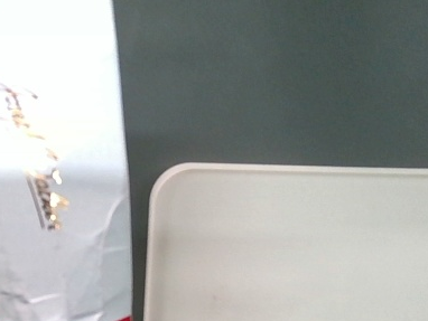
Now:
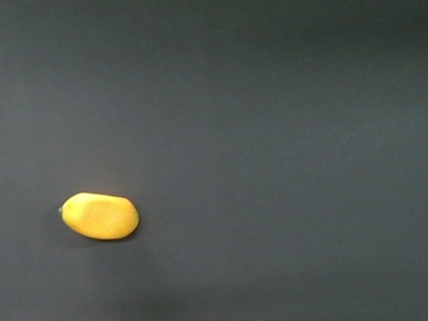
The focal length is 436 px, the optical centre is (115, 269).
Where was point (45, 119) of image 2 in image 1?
out of view
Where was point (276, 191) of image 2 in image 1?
out of view
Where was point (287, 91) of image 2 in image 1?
out of view
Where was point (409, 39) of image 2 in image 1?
out of view
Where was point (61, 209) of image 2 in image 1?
out of view
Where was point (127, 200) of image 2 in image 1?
out of view
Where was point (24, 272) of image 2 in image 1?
out of view
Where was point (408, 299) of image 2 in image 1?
out of view
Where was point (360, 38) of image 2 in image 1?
out of view
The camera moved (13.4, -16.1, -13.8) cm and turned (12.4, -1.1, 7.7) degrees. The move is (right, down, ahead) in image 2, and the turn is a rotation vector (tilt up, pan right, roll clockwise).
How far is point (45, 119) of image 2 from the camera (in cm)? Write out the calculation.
In image 1: out of view, so can't triangulate
Depth: about 49.0 cm
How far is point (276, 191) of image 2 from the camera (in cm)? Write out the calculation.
In image 1: out of view, so can't triangulate
Depth: about 51.2 cm
